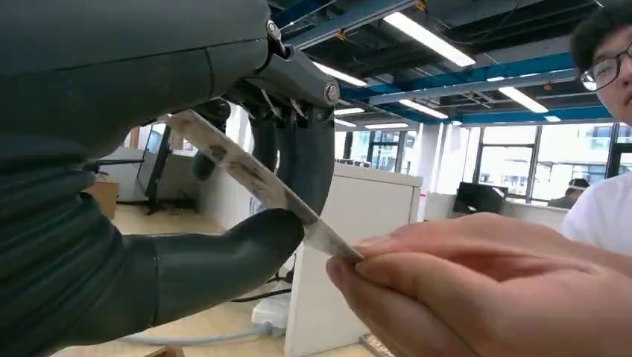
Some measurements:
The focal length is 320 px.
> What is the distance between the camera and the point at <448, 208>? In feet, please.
About 8.4 ft from the camera.
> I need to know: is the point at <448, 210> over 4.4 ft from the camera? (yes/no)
yes
